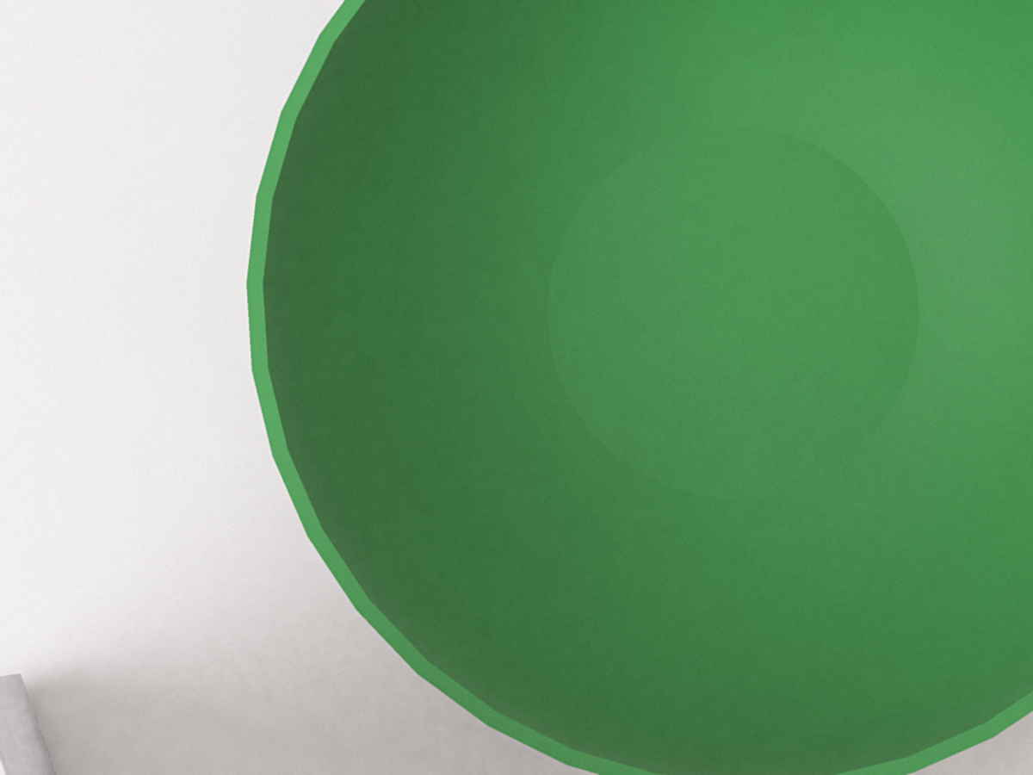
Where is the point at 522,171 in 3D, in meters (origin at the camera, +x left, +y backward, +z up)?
(-0.001, -0.777, 0.042)

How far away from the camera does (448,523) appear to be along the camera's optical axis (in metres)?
0.759

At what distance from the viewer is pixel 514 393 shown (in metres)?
0.777

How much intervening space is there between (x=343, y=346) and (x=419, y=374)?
0.021 m

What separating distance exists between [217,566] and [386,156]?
9.0cm

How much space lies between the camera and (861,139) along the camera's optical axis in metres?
0.778

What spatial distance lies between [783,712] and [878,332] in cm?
8.1

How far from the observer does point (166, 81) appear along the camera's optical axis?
78.5cm

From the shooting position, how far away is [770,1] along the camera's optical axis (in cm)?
77.0

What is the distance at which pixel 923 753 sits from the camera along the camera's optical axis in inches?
28.06

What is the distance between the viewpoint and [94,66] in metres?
0.785

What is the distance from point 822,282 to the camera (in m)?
0.779

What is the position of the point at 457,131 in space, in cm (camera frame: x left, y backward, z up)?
(1.1, -76.7, 4.9)

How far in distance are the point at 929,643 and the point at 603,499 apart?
0.070m

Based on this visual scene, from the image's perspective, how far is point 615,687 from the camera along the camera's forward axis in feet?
2.456

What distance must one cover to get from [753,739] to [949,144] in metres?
0.125

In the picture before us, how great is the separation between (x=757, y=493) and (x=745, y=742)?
6.1 cm

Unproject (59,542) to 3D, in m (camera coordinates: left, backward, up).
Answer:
(0.090, -0.783, -0.030)
